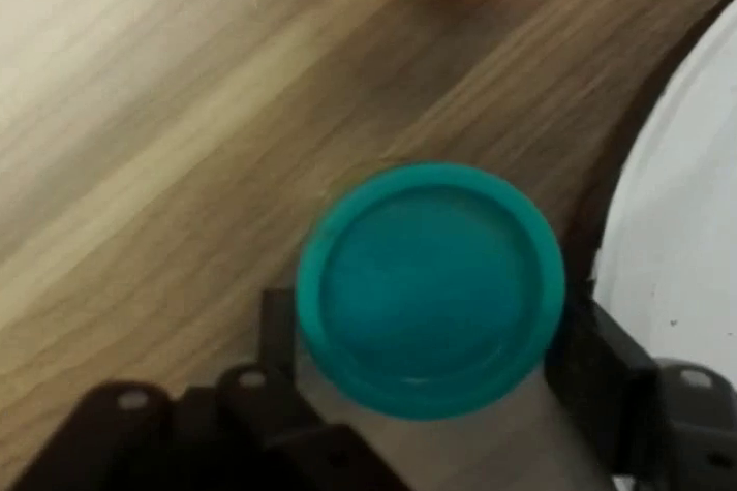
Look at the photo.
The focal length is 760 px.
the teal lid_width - 5.1 centimeters
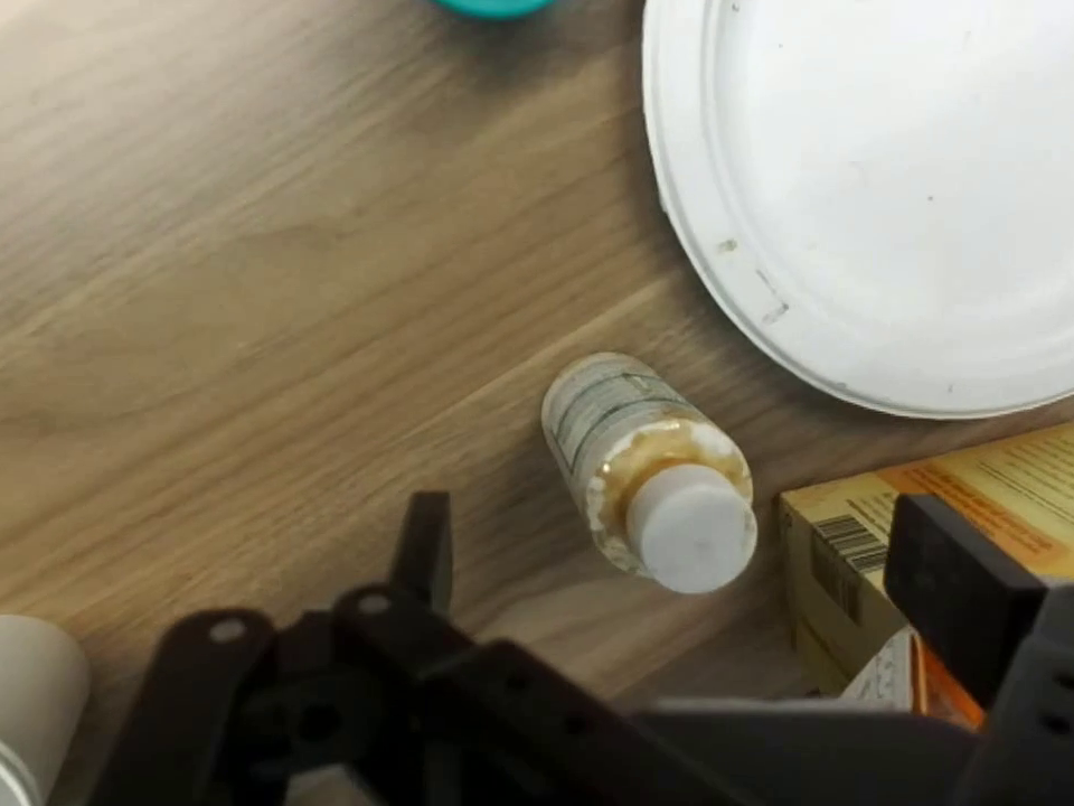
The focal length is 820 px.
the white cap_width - 2.8 centimeters
